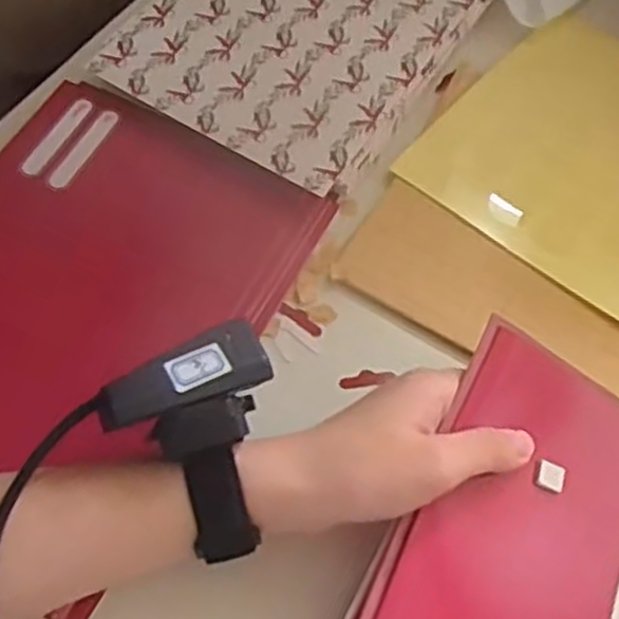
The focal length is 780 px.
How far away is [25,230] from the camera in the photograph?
42.1 centimetres

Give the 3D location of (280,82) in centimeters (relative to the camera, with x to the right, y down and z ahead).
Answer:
(-1.8, -14.0, 46.8)

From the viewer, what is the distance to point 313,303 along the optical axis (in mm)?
431

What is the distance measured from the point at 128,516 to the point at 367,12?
354 millimetres

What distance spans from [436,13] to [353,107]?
10.4 cm

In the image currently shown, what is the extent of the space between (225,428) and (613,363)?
0.721 feet

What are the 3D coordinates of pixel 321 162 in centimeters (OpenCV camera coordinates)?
(0.6, -8.4, 43.8)

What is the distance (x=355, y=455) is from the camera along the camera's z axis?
31.8 centimetres

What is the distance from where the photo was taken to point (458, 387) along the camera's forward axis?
357 millimetres

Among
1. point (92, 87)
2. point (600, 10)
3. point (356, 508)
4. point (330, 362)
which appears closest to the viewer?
point (356, 508)

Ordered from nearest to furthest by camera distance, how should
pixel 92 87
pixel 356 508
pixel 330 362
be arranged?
1. pixel 356 508
2. pixel 330 362
3. pixel 92 87

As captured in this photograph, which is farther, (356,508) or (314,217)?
(314,217)

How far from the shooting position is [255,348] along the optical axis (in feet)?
1.074

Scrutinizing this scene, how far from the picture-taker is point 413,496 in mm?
321

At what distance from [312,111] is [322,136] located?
0.020 m

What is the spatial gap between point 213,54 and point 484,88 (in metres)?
0.176

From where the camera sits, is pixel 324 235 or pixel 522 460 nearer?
pixel 522 460

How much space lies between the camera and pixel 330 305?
1.412 ft

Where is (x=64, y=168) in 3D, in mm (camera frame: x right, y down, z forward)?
(-146, -84, 444)

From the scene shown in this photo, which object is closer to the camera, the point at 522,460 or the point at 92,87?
the point at 522,460

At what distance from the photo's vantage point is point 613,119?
51.3 cm

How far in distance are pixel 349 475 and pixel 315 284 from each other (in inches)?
5.50

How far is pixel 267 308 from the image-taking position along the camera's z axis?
422mm
